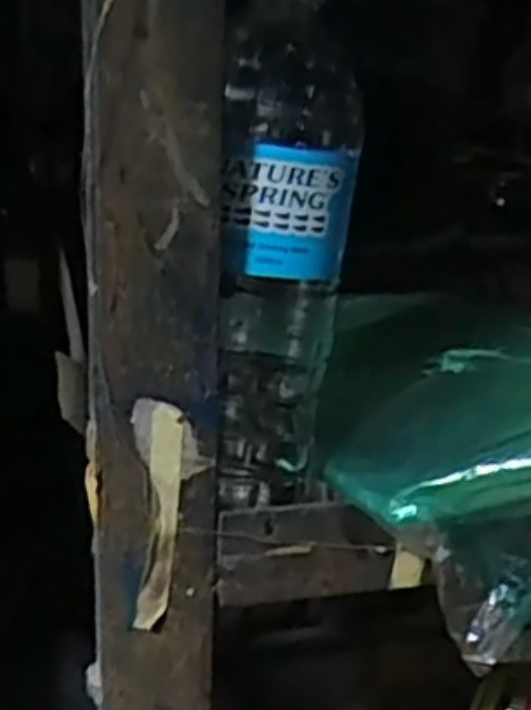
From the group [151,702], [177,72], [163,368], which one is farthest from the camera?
[151,702]

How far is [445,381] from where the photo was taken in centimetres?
48.5

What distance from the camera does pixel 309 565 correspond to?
0.413 metres

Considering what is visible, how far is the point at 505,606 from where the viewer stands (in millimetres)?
381

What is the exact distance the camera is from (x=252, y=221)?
14.84 inches

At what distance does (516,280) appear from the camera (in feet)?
4.008

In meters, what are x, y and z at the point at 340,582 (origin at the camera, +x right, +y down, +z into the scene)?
(0.033, 0.099, 0.419)

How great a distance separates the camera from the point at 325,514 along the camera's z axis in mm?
408

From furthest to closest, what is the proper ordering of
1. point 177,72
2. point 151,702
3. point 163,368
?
point 151,702 > point 163,368 > point 177,72

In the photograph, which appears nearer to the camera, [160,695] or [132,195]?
[132,195]

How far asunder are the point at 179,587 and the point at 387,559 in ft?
0.302

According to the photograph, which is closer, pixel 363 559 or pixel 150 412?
pixel 150 412

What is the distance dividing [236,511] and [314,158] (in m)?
0.144

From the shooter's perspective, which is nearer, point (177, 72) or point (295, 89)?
point (177, 72)

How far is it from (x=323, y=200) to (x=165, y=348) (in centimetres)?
8.5

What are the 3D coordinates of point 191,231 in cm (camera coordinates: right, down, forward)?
(-2.7, -4.5, 35.6)

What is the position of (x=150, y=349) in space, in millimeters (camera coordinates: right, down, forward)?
(-43, -2, 366)

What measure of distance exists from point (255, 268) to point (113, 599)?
0.483ft

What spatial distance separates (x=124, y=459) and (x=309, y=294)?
9.9cm

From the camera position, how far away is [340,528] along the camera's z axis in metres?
0.412

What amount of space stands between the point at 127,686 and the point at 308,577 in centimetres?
8.9

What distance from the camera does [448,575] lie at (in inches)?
15.00

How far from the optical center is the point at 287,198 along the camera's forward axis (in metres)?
0.377
